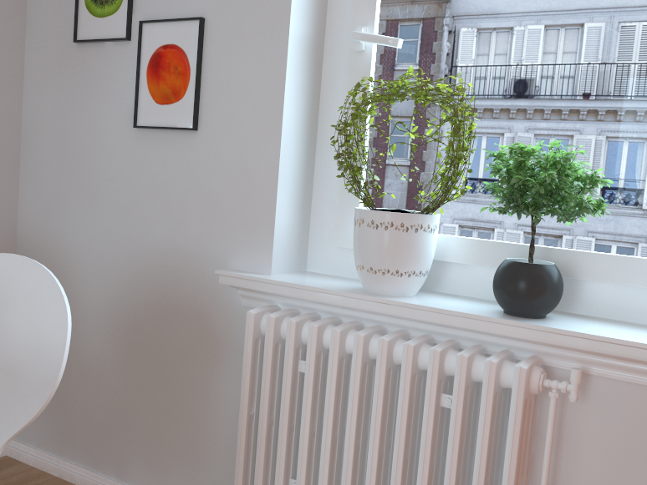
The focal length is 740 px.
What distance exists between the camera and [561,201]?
164 cm

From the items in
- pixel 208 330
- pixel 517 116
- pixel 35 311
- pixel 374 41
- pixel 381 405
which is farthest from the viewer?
pixel 208 330

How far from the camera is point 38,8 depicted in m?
2.49

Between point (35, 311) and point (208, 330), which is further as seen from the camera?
point (208, 330)

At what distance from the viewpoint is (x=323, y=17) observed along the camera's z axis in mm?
2114

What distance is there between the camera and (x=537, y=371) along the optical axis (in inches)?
62.5

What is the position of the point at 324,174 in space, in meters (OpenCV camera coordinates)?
(0.00, -0.20, 2.15)

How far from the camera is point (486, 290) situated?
1914 millimetres

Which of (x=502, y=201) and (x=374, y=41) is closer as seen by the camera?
(x=502, y=201)

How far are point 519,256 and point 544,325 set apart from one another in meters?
0.28

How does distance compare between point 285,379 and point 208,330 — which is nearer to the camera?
point 285,379

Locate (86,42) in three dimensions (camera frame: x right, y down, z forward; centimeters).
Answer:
(-77, -65, 237)

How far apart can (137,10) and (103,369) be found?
114cm

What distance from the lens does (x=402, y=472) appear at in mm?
1708

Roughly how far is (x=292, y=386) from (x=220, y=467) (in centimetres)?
47

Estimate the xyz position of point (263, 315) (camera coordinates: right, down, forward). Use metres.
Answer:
(-0.16, 0.19, 1.94)

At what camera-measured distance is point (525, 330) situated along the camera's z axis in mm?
1623

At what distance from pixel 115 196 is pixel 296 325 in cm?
84

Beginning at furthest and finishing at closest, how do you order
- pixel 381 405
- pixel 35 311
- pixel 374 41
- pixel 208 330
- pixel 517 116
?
1. pixel 208 330
2. pixel 374 41
3. pixel 517 116
4. pixel 381 405
5. pixel 35 311

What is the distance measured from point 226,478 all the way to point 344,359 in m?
0.62

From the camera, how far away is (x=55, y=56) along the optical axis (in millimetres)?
2452

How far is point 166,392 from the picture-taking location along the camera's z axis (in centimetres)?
225

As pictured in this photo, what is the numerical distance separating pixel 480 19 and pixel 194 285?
1078 millimetres
